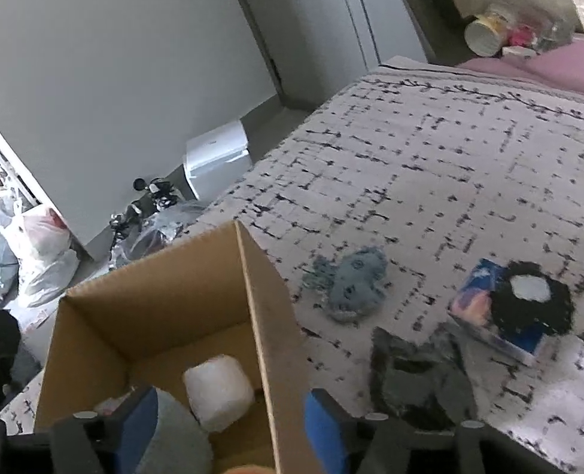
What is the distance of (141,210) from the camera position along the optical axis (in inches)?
51.22

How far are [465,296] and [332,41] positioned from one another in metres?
1.227

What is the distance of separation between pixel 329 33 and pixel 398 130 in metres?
0.980

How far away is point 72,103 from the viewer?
1156mm

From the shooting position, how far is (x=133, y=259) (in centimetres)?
110.5

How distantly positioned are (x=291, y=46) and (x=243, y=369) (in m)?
1.377

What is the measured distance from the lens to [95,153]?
4.125 feet

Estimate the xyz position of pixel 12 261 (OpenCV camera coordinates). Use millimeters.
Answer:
(-953, 64, 1322)

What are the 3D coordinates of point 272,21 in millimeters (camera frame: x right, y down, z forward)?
(-46, -751, 1429)

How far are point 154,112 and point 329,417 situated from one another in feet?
4.612

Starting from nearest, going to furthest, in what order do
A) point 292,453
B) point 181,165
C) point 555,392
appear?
point 292,453, point 555,392, point 181,165

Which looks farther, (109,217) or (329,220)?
(109,217)

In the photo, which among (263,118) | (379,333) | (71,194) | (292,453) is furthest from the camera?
(263,118)

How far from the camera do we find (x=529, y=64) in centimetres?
52.9

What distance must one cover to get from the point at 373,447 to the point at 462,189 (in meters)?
0.345

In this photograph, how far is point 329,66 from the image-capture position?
1412 millimetres

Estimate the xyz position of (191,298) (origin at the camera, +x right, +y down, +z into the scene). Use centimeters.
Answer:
(-7.5, 4.6, 32.6)

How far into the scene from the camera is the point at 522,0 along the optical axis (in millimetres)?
580

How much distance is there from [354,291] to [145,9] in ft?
4.157

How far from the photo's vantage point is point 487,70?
546mm

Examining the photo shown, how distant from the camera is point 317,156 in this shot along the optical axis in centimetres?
48.2

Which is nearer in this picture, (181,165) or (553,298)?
(553,298)

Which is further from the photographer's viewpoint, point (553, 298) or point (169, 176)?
point (169, 176)
